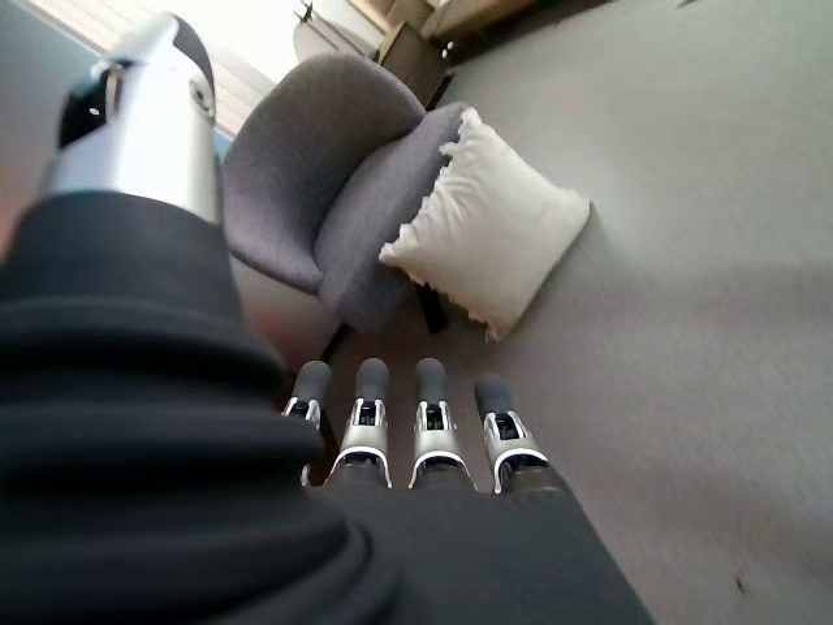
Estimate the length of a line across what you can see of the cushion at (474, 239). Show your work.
Real size: about 37.3 cm
Opposite edges: (439, 290), (527, 164)
Size in pixels = sqrt((527 - 439)^2 + (290 - 164)^2) = 154 px
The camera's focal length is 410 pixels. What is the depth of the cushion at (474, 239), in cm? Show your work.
Depth = focal length * real size / size in pixels = 410 * 37.3 / 154 = 99.3 cm
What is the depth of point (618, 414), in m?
0.795
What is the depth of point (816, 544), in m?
0.530
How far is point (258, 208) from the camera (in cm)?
146.2
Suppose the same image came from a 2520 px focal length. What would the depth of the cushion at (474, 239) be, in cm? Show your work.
Depth = focal length * real size / size in pixels = 2520 * 37.3 / 154 = 610.4 cm
